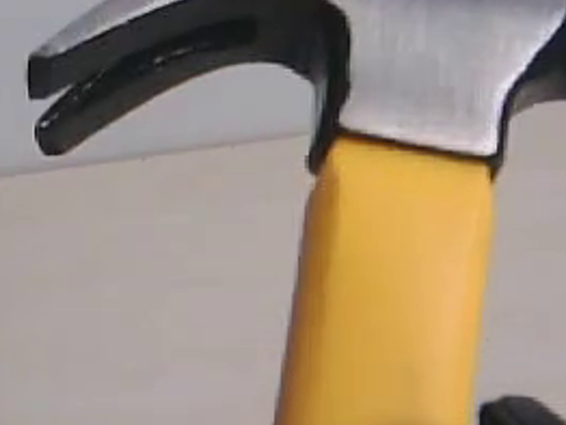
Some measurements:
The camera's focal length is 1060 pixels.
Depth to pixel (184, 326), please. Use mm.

521

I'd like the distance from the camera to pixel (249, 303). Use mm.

524

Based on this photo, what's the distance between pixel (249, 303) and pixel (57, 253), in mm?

125

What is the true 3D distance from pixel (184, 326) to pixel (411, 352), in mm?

415

